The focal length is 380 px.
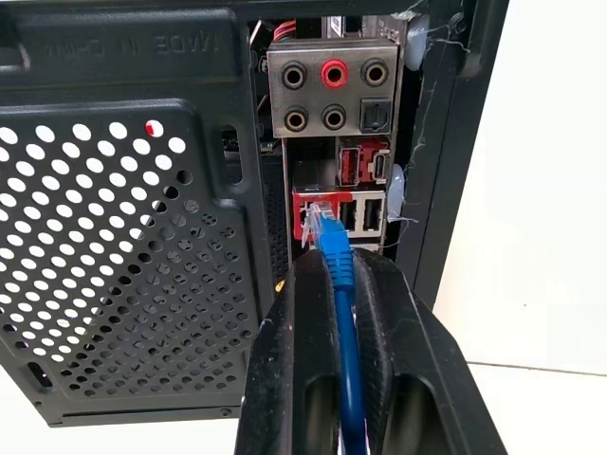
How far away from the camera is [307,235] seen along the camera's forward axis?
133 mm

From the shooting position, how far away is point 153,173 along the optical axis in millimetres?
115

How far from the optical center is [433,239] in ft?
0.449

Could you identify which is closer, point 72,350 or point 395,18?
point 395,18

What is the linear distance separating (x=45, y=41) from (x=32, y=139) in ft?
0.095

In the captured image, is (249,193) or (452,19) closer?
(452,19)

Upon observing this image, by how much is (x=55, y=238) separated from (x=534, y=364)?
0.863ft

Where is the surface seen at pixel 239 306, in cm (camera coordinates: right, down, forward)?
(-2.4, 3.2, 15.0)

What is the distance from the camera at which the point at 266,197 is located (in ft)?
0.428

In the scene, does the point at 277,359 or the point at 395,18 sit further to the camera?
the point at 395,18

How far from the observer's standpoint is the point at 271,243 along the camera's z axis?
140 mm

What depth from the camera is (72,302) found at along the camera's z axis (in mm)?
144

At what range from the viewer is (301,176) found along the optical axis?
0.131m

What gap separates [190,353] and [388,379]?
12.8 centimetres

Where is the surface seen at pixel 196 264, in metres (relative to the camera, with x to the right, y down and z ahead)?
(-0.037, 0.014, 0.137)

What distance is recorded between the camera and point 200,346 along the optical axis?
165mm

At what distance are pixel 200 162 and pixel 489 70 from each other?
0.088 meters
